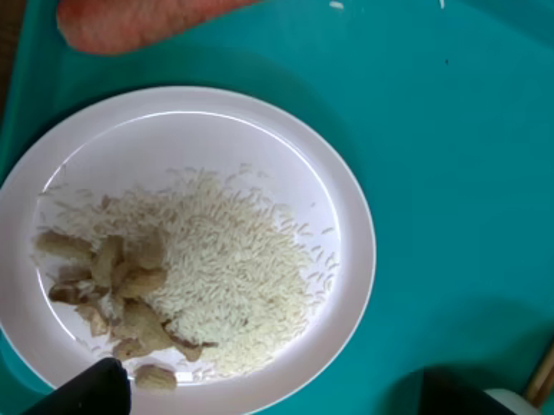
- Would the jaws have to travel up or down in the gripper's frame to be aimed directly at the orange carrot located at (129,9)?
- up
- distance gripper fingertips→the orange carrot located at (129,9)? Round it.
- about 15 cm
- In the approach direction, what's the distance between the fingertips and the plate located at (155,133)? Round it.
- about 14 cm
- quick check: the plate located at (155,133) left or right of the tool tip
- left
